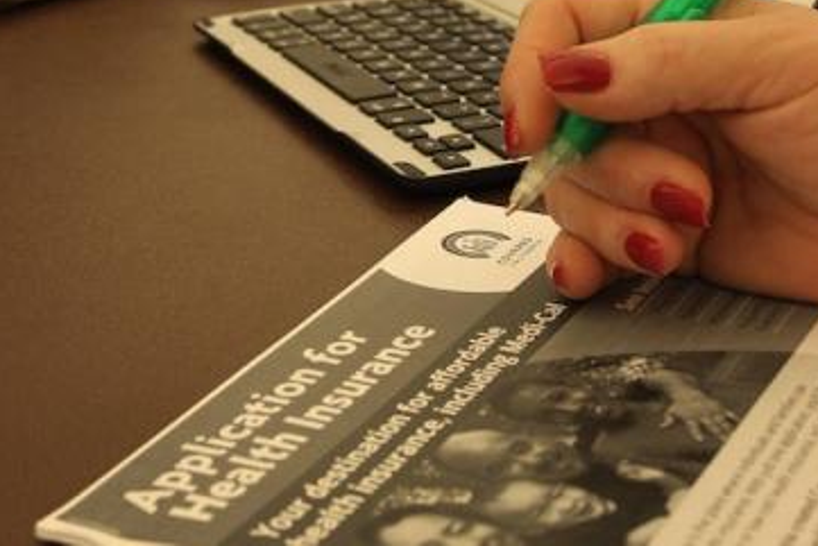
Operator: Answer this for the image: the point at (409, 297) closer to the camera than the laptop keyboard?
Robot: Yep.
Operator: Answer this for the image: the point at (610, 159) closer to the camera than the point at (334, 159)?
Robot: Yep.
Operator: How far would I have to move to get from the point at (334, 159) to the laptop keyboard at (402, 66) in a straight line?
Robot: That's roughly 11.1 centimeters.
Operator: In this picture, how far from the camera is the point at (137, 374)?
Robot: 86.2 centimeters from the camera.
